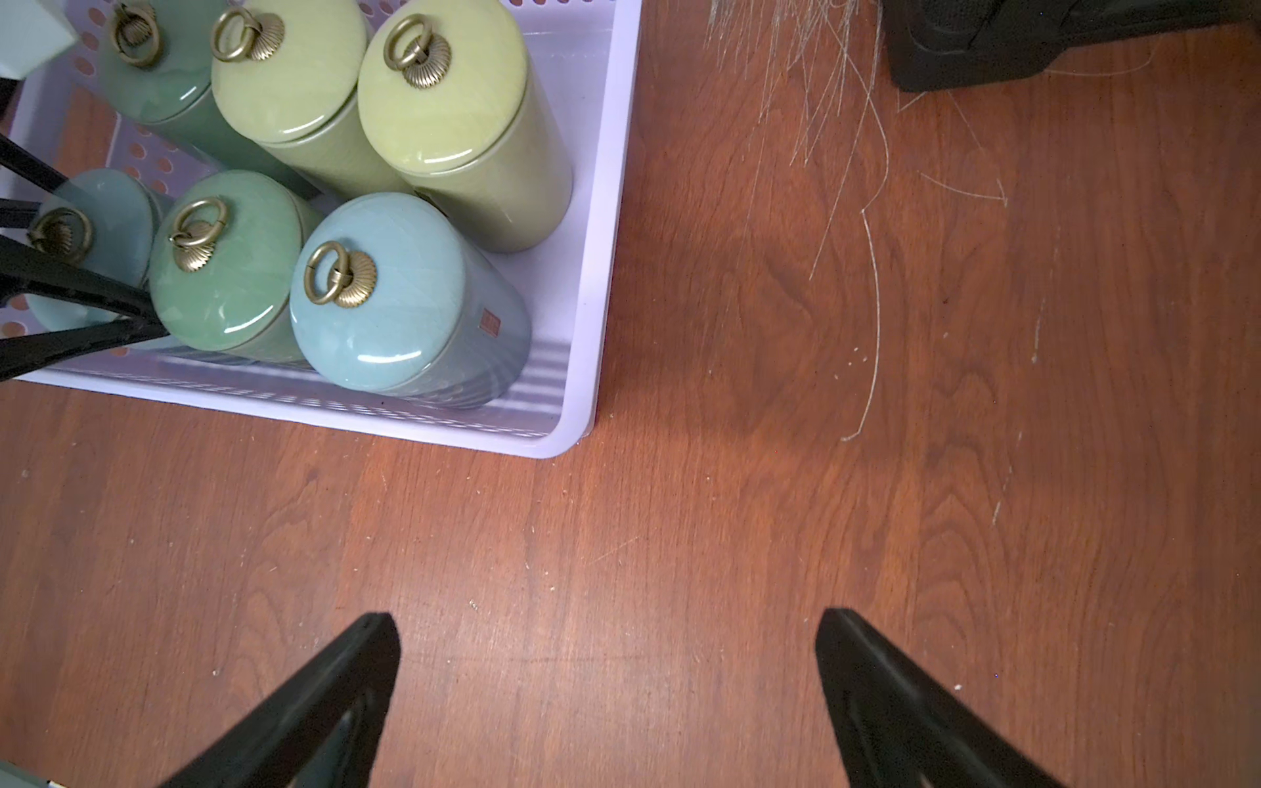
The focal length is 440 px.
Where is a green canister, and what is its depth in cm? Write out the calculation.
Pixel: (234, 231)
Edges: (221, 352), (243, 171)
Apparent span = √((243 - 221)² + (352 - 171)²) = 182 px
True span ≈ 7.7 cm
Depth = focal length × true span / apparent span = 440 × 7.7 / 182 = 18.6 cm
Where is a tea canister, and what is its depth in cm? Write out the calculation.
Pixel: (453, 102)
Edges: (382, 157), (544, 95)
Apparent span = √((544 - 382)² + (157 - 95)²) = 173 px
True span ≈ 7.3 cm
Depth = focal length × true span / apparent span = 440 × 7.3 / 173 = 18.6 cm
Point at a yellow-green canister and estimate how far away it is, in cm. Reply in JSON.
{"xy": [286, 47], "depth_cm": 19.3}
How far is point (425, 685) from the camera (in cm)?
24.0
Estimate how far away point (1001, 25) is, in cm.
19.0
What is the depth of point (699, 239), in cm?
24.1
